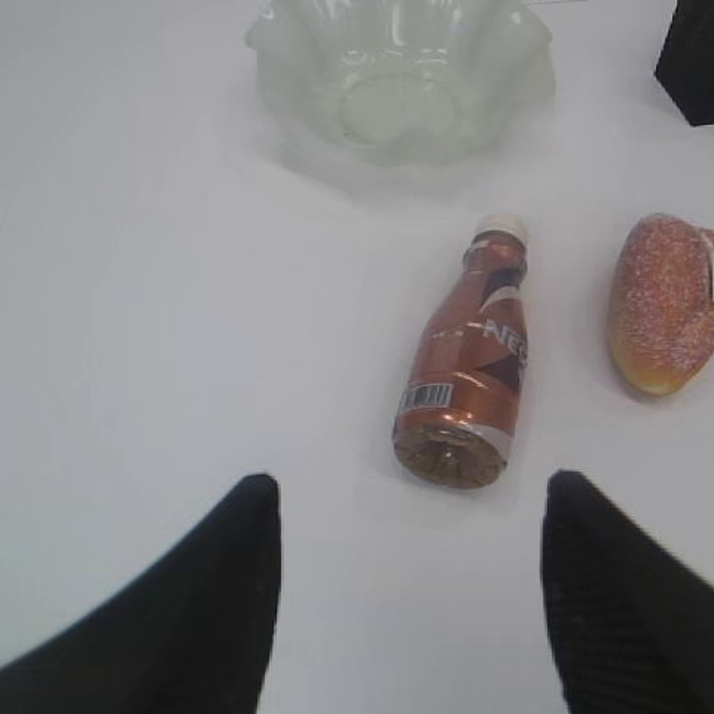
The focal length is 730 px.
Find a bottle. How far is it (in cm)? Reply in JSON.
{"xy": [466, 377], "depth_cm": 34.4}
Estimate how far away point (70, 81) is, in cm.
57.3
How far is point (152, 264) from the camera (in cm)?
46.0
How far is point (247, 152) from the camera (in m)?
0.528
